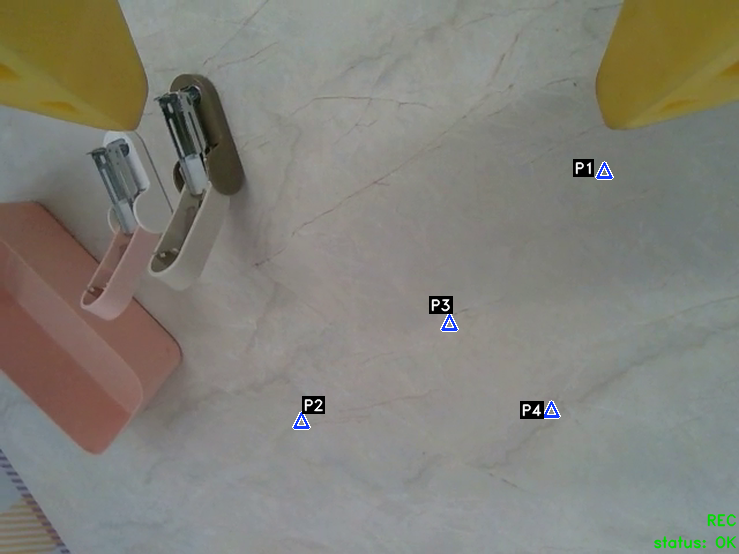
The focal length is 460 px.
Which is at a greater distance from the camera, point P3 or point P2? Point P2 sits farther back.
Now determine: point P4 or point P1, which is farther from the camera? It would be point P4.
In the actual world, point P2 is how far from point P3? Straight line: 14.0 centimetres.
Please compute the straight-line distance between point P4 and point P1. 12.7 centimetres or so.
